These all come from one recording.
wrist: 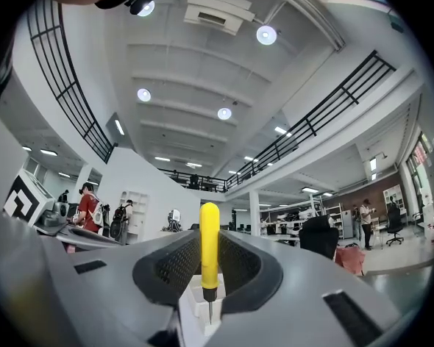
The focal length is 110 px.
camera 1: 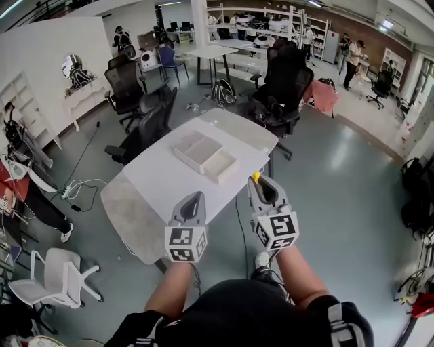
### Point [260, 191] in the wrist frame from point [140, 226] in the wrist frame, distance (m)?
4.43 metres

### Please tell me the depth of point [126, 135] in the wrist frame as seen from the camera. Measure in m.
4.37 metres

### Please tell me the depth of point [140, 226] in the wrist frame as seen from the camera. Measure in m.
2.78 metres

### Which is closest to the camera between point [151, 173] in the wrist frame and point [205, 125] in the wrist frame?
point [151, 173] in the wrist frame

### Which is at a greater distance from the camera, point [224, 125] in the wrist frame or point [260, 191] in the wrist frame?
point [224, 125] in the wrist frame

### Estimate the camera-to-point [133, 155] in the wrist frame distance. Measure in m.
3.52 metres

